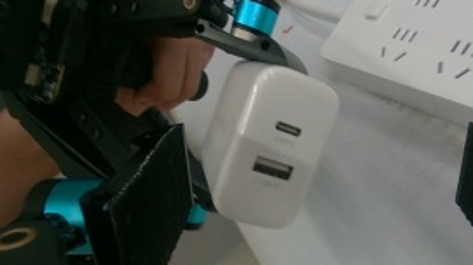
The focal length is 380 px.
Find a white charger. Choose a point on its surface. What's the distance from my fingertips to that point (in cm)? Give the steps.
Where the fingertips would meet: at (324, 189), depth ≈ 11.2 cm
White charger: at (278, 107), depth ≈ 10.6 cm
Forward = object depth - fingertip depth = 10.6 - 11.2 = -0.6 cm
Right of the fingertips ≈ -1.3 cm
Down from the fingertips ≈ -2.3 cm
Distance = sqrt(forward^2 + right^2 + down^2) = sqrt((-0.6)^2 + (-1.3)^2 + (-2.3)^2) = 2.7 cm
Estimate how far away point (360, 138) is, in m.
0.257
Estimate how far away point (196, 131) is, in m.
0.384
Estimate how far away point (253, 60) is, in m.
0.136
